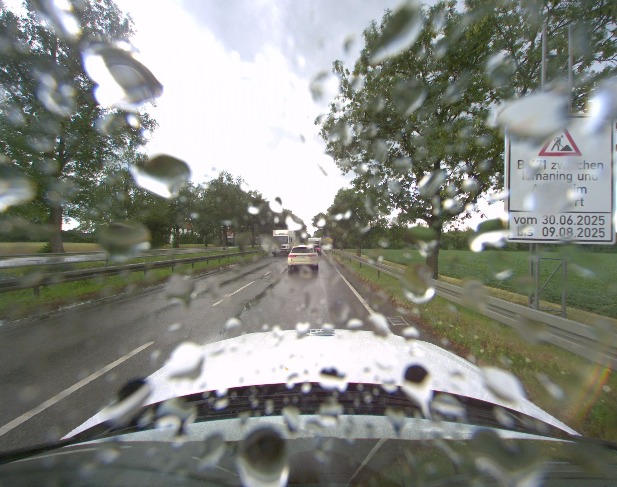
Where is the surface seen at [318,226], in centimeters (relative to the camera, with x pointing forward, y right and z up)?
(6639, 162, 441)

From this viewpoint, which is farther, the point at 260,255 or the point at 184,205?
the point at 184,205

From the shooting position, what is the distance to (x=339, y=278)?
986 centimetres

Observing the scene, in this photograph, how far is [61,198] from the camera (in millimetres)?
19897

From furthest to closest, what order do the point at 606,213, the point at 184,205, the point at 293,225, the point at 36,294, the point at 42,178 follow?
the point at 293,225, the point at 184,205, the point at 42,178, the point at 36,294, the point at 606,213

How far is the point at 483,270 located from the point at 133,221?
46597 mm

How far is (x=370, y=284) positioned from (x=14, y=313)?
909 centimetres

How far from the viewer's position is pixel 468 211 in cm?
1069

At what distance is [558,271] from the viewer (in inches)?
896

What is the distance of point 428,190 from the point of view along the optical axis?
39.9ft

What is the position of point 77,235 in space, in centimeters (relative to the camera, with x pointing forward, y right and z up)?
(7192, -7348, 204)

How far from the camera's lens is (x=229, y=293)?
7.14m

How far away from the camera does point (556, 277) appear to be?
19.1 m

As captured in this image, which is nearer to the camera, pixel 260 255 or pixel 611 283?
pixel 611 283

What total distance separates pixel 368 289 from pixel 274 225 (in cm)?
4380

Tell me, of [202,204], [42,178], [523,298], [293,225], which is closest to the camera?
[523,298]

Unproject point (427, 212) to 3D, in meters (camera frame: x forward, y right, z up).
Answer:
(11.79, 5.86, 1.49)

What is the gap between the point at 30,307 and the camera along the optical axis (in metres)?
5.56

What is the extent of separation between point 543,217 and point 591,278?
72.4ft

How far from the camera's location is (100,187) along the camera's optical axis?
29.4 meters

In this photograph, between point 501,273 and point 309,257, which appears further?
point 501,273

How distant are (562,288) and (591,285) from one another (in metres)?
4.17

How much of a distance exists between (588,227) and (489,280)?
15013 mm
